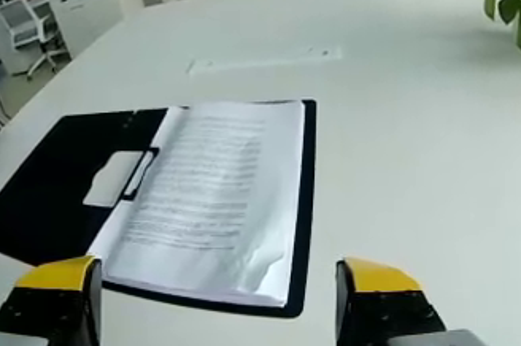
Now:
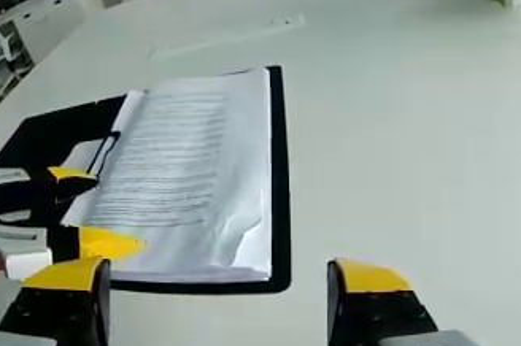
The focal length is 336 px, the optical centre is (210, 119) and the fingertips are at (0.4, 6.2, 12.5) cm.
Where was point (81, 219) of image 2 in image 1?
[119, 232]
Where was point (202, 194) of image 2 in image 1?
[234, 222]
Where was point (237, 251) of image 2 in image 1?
[261, 281]
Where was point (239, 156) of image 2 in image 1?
[270, 190]
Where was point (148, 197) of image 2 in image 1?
[184, 219]
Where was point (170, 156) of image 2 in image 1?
[207, 181]
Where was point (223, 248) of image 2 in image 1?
[249, 276]
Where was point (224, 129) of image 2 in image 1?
[258, 160]
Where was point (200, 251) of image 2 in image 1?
[229, 276]
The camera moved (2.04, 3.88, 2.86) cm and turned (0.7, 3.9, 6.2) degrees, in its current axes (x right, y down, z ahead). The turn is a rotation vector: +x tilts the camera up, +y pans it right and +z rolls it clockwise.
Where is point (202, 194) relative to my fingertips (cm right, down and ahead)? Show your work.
Match in image 1: (234, 222)
Lens distortion: too large to triangulate
Estimated depth: about 29.7 cm
Right of the camera = (x - centre x) * depth / focal length = (202 - 210) * 29.7 / 336 = -0.7 cm
Down from the camera = (y - centre y) * depth / focal length = (194 - 119) * 29.7 / 336 = 6.6 cm
From the fingertips = (right, down, depth) - fingertips = (-0.7, 6.6, 29.7) - (0.4, 6.2, 12.5) = (-1.1, 0.4, 17.2) cm
If I closed now, would that point be between the fingertips? no
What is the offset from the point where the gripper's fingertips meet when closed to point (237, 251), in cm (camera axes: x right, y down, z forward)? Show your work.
Match in image 1: (261, 281)
Lens distortion: too large to triangulate
Estimated depth: about 23.7 cm
Right of the camera: about 2.0 cm
Down from the camera: about 9.9 cm
From the fingertips = (right, down, depth) - fingertips = (2.0, 9.9, 23.7) - (0.4, 6.2, 12.5) = (1.6, 3.7, 11.2) cm
If I closed now, would that point be between the fingertips? no
